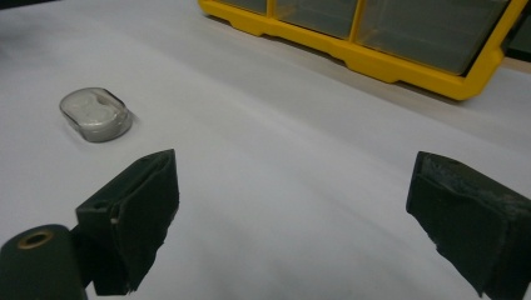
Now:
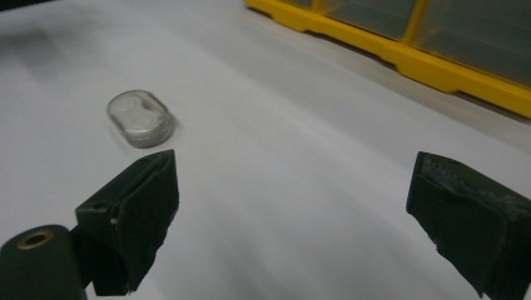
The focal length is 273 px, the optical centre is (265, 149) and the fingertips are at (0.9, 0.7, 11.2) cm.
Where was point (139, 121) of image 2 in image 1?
[94, 115]
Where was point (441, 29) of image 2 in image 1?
[382, 29]
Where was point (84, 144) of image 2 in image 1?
[34, 141]
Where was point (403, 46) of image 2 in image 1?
[350, 44]
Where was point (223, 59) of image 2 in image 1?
[182, 60]
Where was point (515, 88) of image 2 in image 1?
[445, 75]
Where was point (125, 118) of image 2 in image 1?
[79, 113]
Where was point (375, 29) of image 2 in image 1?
[324, 30]
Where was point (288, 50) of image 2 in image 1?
[246, 52]
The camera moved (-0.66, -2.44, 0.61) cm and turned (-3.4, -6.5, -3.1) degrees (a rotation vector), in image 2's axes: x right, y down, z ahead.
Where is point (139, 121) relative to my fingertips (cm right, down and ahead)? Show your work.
Match in image 1: (94, 115)
Lens distortion: small
Corrected for the turn = (94, 115) rotated by (3.4, 6.5, 3.1) degrees = (135, 93)
Shift in y = 93 - 121 = -28 px
Pixels from centre = 93 - 149 = -56 px
Depth = (focal length * move down - pixels from centre * move ahead) / shift = (273 * (-2.44) - (-56) * 0.61) / (-28) = (-666.12 - (-34.16)) / (-28) = -631.96 / (-28) = 22.6 cm
Right of the camera = (x - centre x) * depth / focal length = (139 - 265) * 22.6 / 273 = -10.4 cm
Down from the camera = (y - centre y) * depth / focal length = (121 - 149) * 22.6 / 273 = -2.3 cm
Offset = (right, down, depth) - fingertips = (-10.4, -2.3, 22.6) - (0.9, 0.7, 11.2) = (-11.3, -3.0, 11.4) cm
If I closed now, would that point be between the fingertips? no
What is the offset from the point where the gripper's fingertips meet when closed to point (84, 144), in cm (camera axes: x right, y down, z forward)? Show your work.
Match in image 1: (34, 141)
Lens distortion: small
Corrected for the turn = (34, 141) rotated by (3.4, 6.5, 3.1) degrees = (83, 115)
Shift in y = 115 - 144 = -29 px
Pixels from centre = 115 - 149 = -34 px
Depth = (focal length * move down - pixels from centre * move ahead) / shift = (273 * (-2.44) - (-34) * 0.61) / (-29) = (-666.12 - (-20.74)) / (-29) = -645.38 / (-29) = 22.3 cm
Right of the camera = (x - centre x) * depth / focal length = (84 - 265) * 22.3 / 273 = -14.8 cm
Down from the camera = (y - centre y) * depth / focal length = (144 - 149) * 22.3 / 273 = -0.4 cm
Offset = (right, down, depth) - fingertips = (-14.8, -0.4, 22.3) - (0.9, 0.7, 11.2) = (-15.7, -1.1, 11.1) cm
If I closed now, would that point be between the fingertips? no
